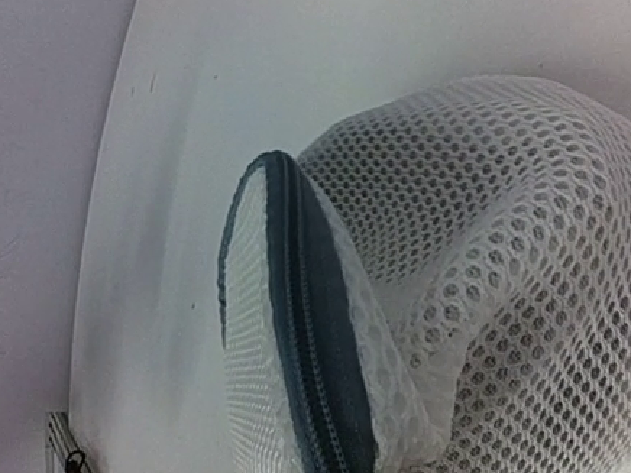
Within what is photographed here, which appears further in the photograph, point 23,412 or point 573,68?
point 23,412

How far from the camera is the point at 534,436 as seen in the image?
0.117 metres

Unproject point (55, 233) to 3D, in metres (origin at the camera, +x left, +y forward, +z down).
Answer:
(0.360, 0.626, -0.003)

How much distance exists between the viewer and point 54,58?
0.569 metres

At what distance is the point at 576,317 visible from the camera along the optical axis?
0.379 ft

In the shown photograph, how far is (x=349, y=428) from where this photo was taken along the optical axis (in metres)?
0.069

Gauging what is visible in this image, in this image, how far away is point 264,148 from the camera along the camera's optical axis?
330mm

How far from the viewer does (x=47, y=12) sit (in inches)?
21.41

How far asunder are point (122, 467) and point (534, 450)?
517 millimetres

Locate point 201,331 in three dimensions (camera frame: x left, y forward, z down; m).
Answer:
(0.088, 0.371, 0.073)

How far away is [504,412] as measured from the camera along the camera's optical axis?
113mm

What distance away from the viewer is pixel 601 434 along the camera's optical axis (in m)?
0.128

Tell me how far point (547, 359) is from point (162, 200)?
0.391 m

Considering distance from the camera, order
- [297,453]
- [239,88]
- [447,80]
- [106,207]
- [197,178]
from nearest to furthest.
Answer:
1. [297,453]
2. [447,80]
3. [239,88]
4. [197,178]
5. [106,207]

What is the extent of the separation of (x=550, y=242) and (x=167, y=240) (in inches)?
14.70

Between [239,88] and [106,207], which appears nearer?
[239,88]

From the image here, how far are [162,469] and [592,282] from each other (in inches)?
16.75

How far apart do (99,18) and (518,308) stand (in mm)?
672

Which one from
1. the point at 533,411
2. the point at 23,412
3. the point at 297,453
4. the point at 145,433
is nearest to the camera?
the point at 297,453

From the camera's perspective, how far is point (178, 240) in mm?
411

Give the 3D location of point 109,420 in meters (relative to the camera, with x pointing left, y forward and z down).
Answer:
(0.247, 0.531, 0.218)

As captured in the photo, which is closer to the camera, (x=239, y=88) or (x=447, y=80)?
(x=447, y=80)

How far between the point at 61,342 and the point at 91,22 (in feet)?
1.500
